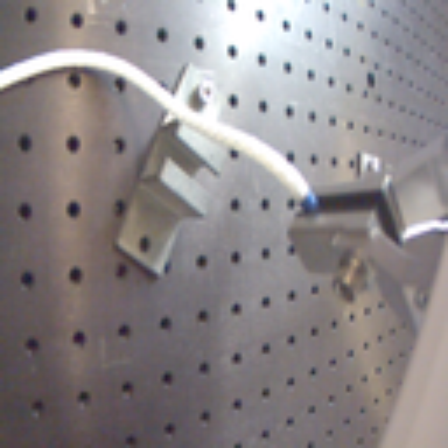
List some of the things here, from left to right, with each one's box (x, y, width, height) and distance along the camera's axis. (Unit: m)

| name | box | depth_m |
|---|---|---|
| metal bracket | [116, 66, 108, 210] | 0.175 |
| metal bracket | [357, 154, 28, 24] | 0.303 |

